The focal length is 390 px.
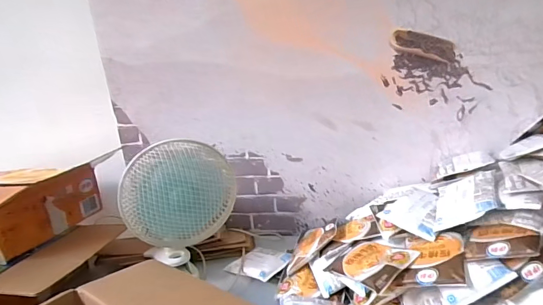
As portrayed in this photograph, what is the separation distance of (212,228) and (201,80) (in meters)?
0.33

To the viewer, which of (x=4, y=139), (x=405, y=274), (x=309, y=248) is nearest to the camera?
(x=405, y=274)

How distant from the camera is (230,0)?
2.681ft

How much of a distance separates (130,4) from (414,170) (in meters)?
0.72

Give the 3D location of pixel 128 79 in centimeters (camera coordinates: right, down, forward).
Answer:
(-33.2, -17.0, 90.5)

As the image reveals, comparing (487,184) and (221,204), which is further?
(221,204)

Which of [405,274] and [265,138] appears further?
[265,138]

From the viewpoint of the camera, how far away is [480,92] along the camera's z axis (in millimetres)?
773

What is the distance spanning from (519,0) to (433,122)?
264mm

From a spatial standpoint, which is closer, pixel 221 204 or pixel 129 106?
pixel 221 204

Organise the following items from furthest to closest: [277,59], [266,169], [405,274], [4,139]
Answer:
1. [4,139]
2. [266,169]
3. [277,59]
4. [405,274]

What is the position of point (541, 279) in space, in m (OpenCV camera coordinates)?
(0.350, 0.164, 0.506)

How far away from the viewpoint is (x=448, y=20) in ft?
2.44

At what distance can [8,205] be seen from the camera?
71.7 cm

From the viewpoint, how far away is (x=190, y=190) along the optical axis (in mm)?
691

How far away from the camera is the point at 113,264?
0.82 metres

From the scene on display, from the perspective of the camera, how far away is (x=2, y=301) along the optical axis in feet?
2.17

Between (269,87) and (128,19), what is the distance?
0.34m

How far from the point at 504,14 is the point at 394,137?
0.30 metres

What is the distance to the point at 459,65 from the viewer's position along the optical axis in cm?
76.5

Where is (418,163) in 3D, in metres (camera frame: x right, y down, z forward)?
(0.318, 0.024, 0.844)

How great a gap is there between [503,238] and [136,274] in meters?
0.56

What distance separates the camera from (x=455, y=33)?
0.75m
